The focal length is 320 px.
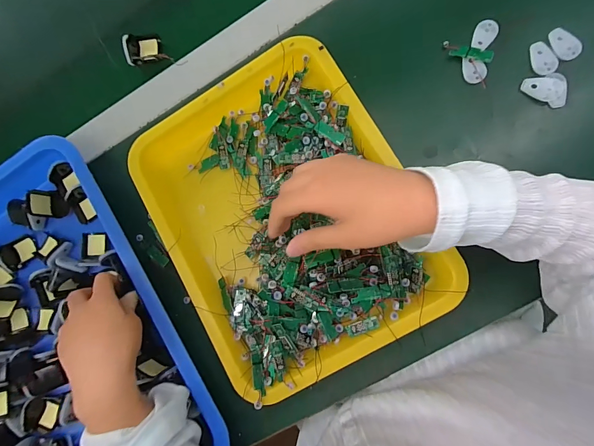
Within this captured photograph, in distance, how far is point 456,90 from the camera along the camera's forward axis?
1.157 feet

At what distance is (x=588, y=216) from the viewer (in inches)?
8.54

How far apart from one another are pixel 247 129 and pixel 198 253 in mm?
157

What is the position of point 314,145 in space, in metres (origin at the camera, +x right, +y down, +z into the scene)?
(0.019, -0.085, 0.352)

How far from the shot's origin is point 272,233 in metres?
0.268

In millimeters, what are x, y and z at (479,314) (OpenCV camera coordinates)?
(184, 92, 326)

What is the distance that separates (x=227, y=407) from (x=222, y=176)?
0.267 metres

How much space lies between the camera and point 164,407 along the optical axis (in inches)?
11.06

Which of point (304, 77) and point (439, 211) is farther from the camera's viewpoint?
point (304, 77)

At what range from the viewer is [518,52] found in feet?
1.137

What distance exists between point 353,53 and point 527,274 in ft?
1.069

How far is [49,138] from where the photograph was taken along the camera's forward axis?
1.249 ft

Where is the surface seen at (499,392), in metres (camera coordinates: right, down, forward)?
(0.155, 0.130, 0.248)

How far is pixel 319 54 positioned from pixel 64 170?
358mm

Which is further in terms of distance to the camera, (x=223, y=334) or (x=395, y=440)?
(x=223, y=334)

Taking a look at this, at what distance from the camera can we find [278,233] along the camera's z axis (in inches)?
10.65

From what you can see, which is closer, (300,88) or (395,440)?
(395,440)

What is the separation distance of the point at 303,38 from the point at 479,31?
0.191 metres

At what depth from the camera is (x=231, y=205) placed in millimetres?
378

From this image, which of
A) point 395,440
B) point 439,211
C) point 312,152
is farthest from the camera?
point 312,152

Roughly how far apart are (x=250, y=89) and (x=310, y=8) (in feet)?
0.397

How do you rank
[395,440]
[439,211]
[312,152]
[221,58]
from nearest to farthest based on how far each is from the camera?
[439,211] < [395,440] < [312,152] < [221,58]

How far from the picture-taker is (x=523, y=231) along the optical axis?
0.219 meters
